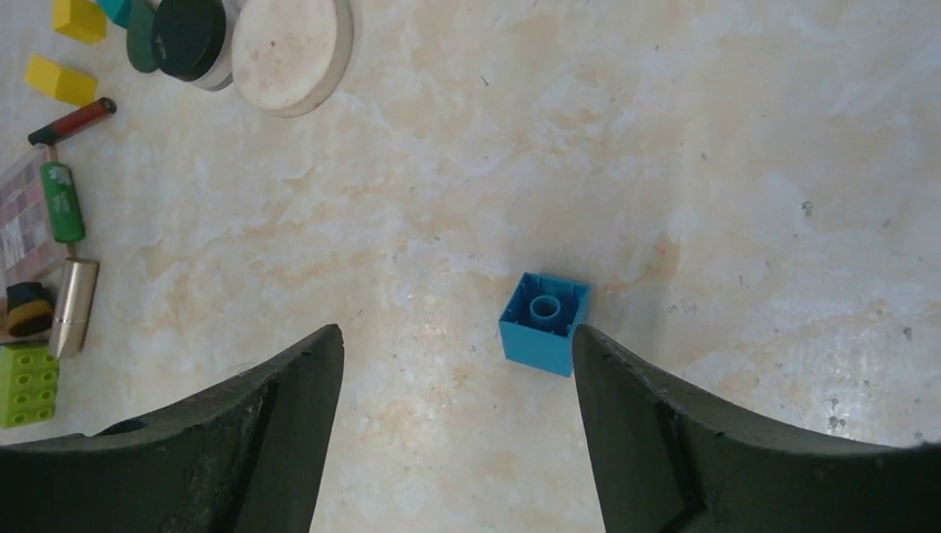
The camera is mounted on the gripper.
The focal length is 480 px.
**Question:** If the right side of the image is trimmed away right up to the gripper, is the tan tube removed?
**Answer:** no

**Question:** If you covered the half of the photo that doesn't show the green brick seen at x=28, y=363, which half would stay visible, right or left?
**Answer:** left

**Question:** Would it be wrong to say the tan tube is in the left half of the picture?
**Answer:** no

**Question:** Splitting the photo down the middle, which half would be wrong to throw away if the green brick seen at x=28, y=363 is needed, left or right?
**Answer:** left

